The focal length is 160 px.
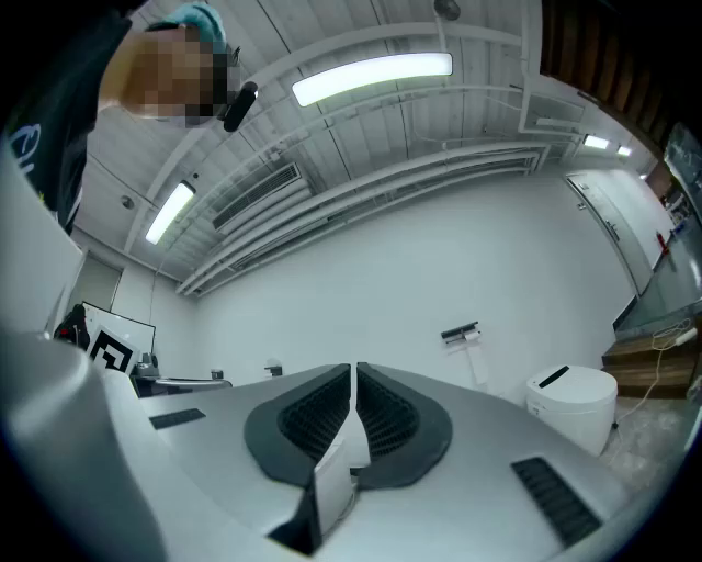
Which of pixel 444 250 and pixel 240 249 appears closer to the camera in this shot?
pixel 444 250

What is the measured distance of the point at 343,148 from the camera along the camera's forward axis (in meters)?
1.45

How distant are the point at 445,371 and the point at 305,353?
1233mm

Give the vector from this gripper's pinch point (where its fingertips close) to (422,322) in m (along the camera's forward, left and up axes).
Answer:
(1.185, -0.588, -0.286)

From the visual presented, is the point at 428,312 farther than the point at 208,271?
No

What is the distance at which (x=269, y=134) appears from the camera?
1.14 m

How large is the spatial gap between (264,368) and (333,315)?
0.91 meters

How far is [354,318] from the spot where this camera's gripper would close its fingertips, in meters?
1.40

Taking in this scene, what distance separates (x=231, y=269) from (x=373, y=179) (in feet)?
7.40

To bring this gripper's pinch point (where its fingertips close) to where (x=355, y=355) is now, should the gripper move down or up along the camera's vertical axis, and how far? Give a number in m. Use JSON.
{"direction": "down", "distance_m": 0.579}

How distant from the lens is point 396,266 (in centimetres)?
155.5

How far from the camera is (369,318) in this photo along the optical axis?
1441 millimetres

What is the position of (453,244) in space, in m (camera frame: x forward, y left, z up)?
(1.460, -0.988, 0.361)

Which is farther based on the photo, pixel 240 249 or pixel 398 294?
pixel 240 249

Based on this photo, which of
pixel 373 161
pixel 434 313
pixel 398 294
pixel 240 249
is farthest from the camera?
pixel 240 249

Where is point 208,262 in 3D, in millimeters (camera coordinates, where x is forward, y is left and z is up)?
(1848, 1959, 249)

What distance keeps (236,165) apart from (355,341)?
2.09 metres

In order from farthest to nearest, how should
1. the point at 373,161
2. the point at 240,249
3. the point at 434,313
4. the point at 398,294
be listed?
the point at 240,249, the point at 373,161, the point at 398,294, the point at 434,313

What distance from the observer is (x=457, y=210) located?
1583mm

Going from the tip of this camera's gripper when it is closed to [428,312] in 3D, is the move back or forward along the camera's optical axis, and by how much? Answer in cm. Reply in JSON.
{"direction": "forward", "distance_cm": 120.1}

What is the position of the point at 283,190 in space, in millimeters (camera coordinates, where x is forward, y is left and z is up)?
(1478, 692, 911)

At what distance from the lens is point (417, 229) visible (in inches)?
64.63

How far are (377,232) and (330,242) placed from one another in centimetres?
56.3

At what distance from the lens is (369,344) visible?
4.444 ft

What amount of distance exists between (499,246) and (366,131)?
5.694 ft

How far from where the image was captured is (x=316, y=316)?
63.16 inches

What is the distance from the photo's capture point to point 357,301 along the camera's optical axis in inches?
60.61
